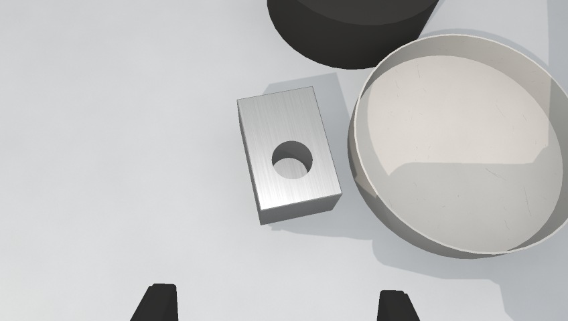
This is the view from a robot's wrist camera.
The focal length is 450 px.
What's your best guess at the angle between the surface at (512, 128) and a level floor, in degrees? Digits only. 0
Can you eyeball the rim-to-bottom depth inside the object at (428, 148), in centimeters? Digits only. 2.2
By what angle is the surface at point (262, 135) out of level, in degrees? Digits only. 0
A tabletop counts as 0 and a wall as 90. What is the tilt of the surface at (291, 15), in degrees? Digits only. 90
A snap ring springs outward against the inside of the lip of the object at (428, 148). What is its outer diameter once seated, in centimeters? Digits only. 13.4
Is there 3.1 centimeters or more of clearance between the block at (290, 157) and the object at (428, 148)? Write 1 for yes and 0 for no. 0
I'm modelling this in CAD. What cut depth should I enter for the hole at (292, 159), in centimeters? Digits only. 2.7
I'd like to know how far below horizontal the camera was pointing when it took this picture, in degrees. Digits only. 70
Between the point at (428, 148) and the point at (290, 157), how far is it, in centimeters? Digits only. 8.7
